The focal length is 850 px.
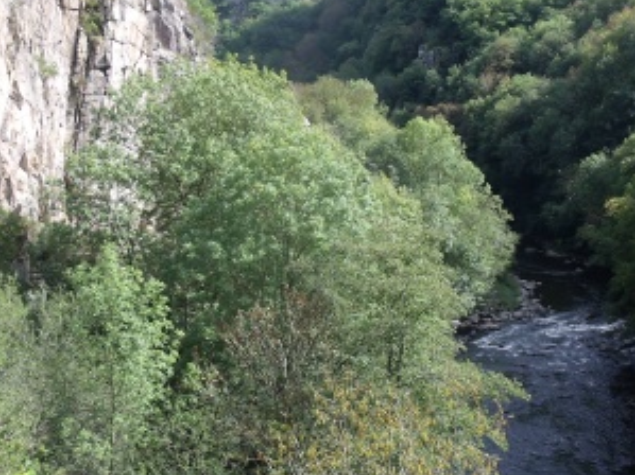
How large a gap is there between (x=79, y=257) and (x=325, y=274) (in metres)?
9.65

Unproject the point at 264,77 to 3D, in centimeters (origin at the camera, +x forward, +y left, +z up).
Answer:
(3035, 191, 578)

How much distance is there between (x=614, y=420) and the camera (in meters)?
27.2

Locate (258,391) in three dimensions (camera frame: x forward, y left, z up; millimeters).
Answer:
(18251, 1276, -3290)

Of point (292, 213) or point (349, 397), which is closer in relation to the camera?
point (349, 397)

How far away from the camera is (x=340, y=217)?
2208 cm

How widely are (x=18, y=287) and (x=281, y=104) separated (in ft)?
33.4

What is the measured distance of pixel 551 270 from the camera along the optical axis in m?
50.5

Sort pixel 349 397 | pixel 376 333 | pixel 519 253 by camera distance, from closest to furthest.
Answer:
pixel 349 397 < pixel 376 333 < pixel 519 253

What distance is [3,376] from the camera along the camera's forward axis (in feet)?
51.6

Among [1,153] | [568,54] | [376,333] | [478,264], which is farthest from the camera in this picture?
[568,54]

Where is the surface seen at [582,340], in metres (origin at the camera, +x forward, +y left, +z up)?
(35.33, -10.98, -4.24)

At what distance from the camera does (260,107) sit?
2648 centimetres

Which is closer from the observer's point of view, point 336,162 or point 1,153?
point 336,162

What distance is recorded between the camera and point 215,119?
2637cm

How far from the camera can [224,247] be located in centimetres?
2160

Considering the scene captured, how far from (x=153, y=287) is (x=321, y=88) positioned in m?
53.1

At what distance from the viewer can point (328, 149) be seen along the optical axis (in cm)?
2547

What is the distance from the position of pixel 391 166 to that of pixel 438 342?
30.3m

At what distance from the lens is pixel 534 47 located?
247 ft

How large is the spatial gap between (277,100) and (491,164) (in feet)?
140

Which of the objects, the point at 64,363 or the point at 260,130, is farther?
the point at 260,130

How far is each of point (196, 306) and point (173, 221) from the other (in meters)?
3.85
